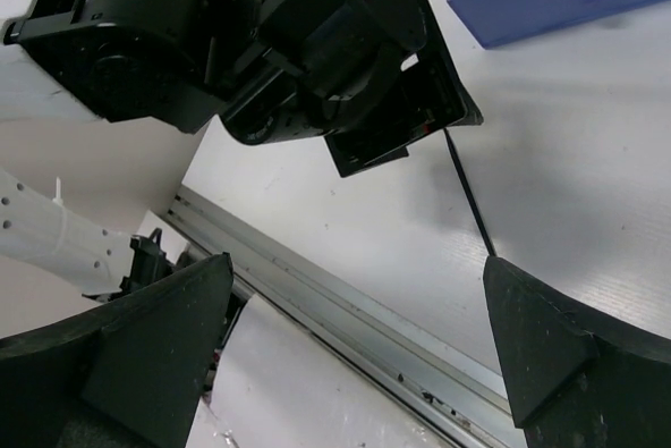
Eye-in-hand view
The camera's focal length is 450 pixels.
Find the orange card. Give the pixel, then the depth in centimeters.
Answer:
The camera can't see the orange card from here.
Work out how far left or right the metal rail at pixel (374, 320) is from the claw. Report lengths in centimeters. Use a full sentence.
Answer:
The left/right gap between the gripper fingers and the metal rail at pixel (374, 320) measures 0.7 cm to the right.
